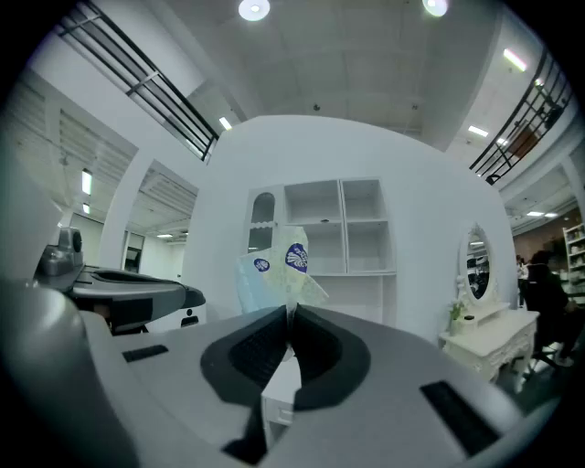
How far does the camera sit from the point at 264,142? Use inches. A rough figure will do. 62 in
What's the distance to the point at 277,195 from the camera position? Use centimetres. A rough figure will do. 97 cm
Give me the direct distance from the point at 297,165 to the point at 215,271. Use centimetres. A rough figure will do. 132 cm
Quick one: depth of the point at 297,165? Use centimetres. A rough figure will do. 130 cm
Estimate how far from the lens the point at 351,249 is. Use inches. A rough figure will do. 38 in
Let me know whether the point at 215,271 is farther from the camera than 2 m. Nope
